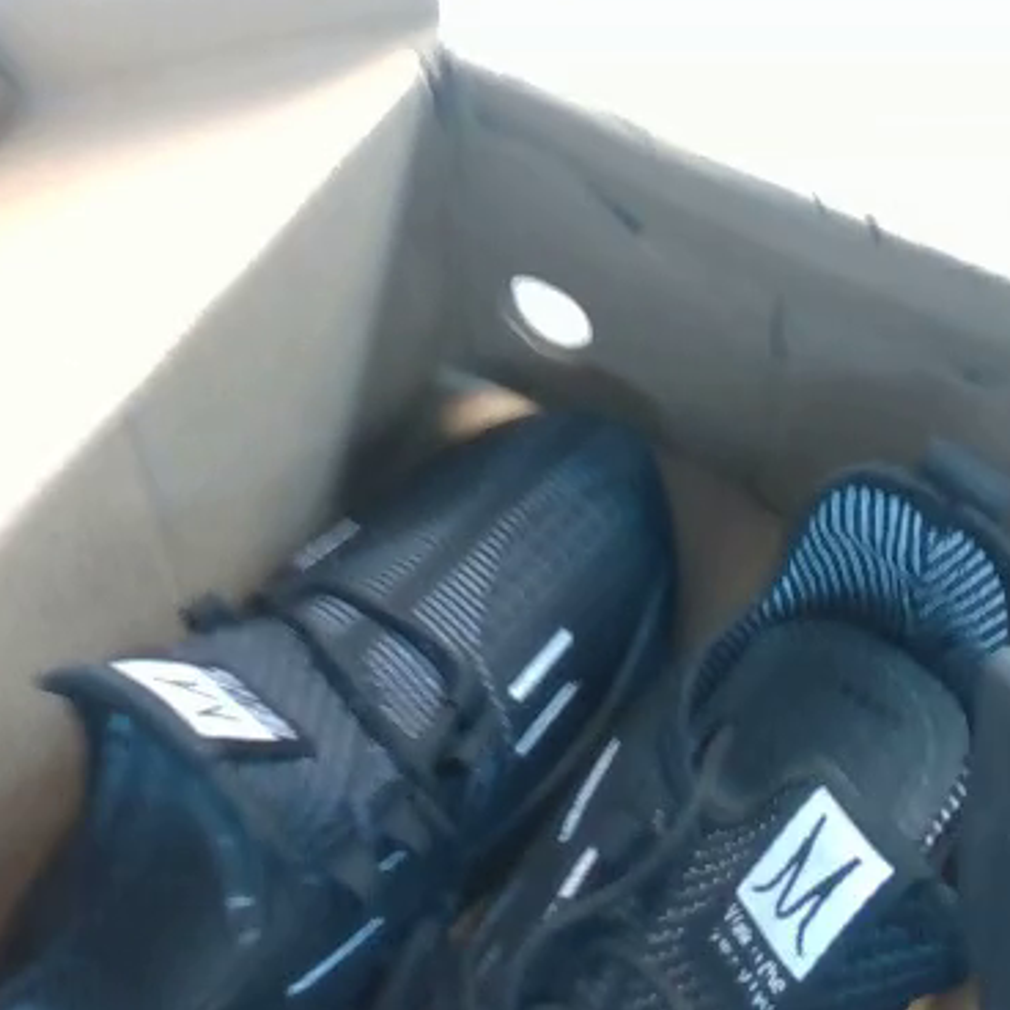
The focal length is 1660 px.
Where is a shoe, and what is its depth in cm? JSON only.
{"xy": [311, 772], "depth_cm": 35.1}
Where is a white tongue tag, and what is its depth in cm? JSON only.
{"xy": [220, 709], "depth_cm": 34.1}
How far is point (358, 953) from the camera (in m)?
0.362
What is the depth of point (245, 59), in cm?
47.7
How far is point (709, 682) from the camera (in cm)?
38.8
